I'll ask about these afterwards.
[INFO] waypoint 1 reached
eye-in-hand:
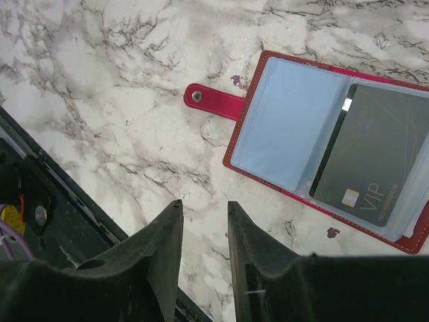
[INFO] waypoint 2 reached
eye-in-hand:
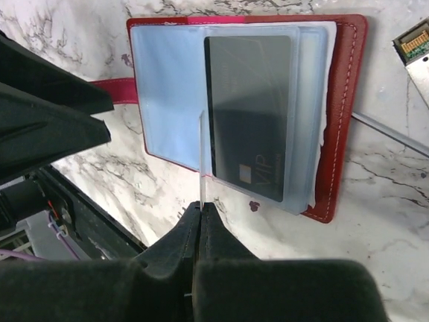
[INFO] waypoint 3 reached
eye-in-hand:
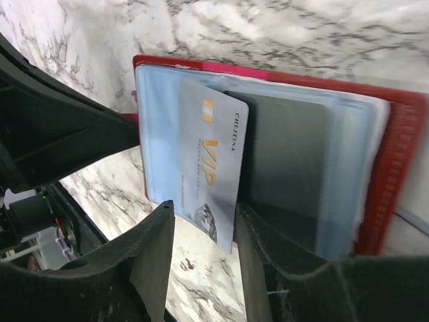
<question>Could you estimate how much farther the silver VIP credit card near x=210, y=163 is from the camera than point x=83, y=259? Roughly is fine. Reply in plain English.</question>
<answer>Looks like 3in.</answer>
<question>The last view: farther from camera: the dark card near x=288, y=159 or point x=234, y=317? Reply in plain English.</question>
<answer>My answer is point x=234, y=317.</answer>
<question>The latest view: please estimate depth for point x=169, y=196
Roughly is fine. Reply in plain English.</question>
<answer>Looks like 8in.</answer>
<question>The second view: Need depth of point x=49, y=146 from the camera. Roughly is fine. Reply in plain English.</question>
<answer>Its depth is about 7in.</answer>
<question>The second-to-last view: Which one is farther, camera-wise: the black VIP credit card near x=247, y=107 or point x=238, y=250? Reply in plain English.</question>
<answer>The black VIP credit card near x=247, y=107, I'd say.</answer>
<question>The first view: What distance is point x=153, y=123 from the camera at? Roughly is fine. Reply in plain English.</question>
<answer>Roughly 12in from the viewpoint.</answer>
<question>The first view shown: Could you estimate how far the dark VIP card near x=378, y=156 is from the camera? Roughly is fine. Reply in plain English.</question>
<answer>Approximately 8in.</answer>
